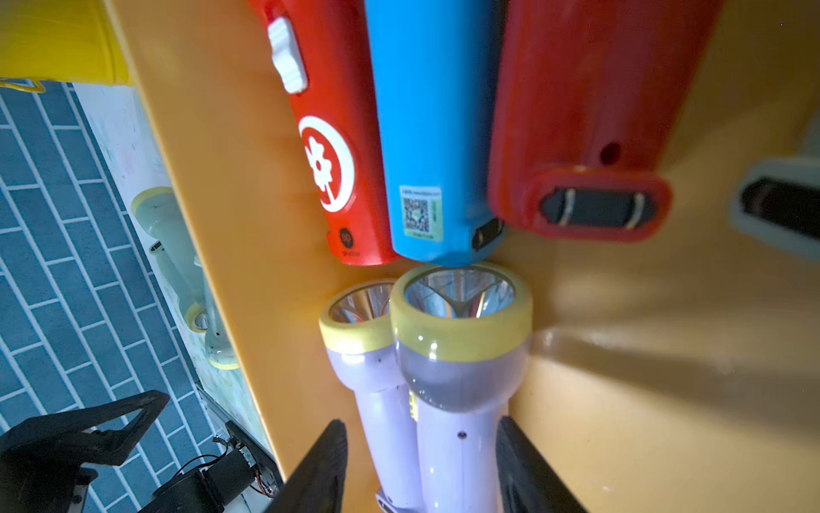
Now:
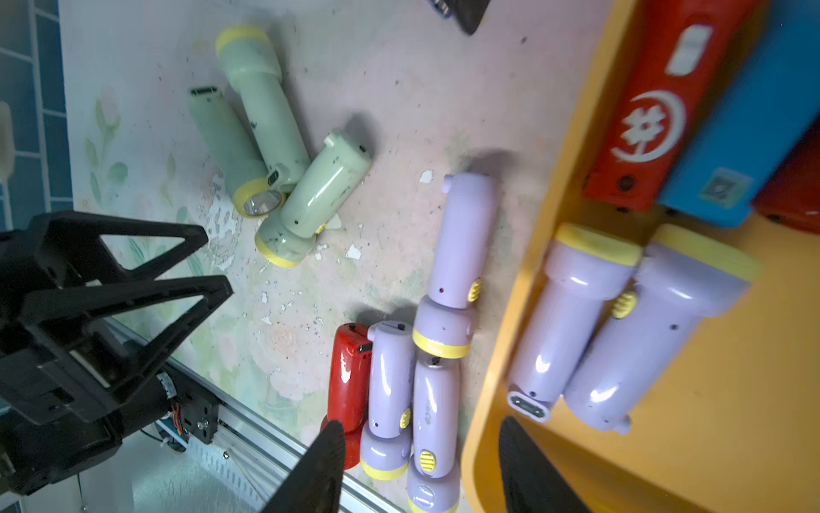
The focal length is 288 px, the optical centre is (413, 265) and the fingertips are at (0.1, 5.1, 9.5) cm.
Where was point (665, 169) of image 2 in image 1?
[381, 204]
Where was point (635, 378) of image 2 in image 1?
[456, 500]
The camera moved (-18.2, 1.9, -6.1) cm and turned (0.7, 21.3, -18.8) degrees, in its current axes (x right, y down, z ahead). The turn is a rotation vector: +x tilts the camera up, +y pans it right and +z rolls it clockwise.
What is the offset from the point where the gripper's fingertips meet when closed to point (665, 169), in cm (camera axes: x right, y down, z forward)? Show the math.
In image 1: (381, 204)
Lens distortion: small
With the camera's turn undone = (381, 204) rotated by (-0.7, -21.3, 18.8) degrees = (289, 175)
Parallax in x = 289 − 665 = -376 px
Pixels from centre = 289 − 413 = -124 px
Depth = (focal length × move right − pixels from centre × move ahead) / parallax = (288 × (-18.2) − (-124) × (-6.1)) / (-376) = (-5241.6 − 756.4) / (-376) = -5998 / (-376) = 16.0 cm
Right of the camera ≈ 14.0 cm
Down from the camera ≈ -5.0 cm
From the fingertips = (right, down, depth) − fingertips = (14.0, -5.0, 16.0) − (0.1, 5.1, 9.5) = (13.9, -10.1, 6.5) cm
Between the fingers? no
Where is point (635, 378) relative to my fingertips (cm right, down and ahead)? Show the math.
In image 1: (456, 500)
Lens distortion: small
With the camera's turn undone = (456, 500) rotated by (-0.7, -21.3, 18.8) degrees = (263, 505)
Parallax in x = 263 − 635 = -372 px
Pixels from centre = 263 − 413 = -150 px
Depth = (focal length × move right − pixels from centre × move ahead) / parallax = (288 × (-18.2) − (-150) × (-6.1)) / (-372) = (-5241.6 − 915) / (-372) = -6156.6 / (-372) = 16.6 cm
Right of the camera ≈ 12.8 cm
Down from the camera ≈ 6.1 cm
From the fingertips = (right, down, depth) − fingertips = (12.8, 6.1, 16.6) − (0.1, 5.1, 9.5) = (12.7, 1.0, 7.1) cm
Between the fingers? no
